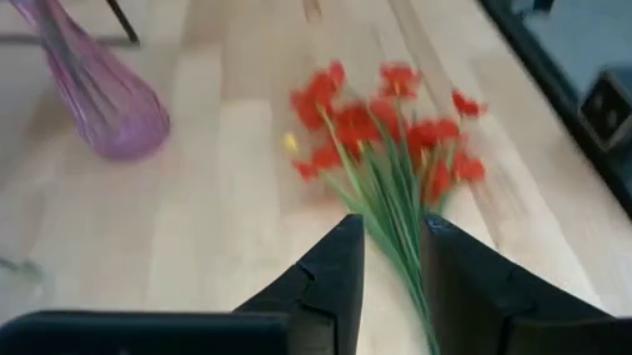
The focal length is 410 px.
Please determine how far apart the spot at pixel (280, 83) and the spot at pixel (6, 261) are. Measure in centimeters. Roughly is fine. 26 cm
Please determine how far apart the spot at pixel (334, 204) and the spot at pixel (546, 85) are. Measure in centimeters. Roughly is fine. 22 cm
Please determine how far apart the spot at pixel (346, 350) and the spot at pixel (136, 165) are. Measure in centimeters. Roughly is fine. 32 cm
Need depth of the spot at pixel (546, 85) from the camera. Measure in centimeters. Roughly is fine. About 34 cm.
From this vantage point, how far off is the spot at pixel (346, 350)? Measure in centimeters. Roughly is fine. I'd estimate 7 cm.
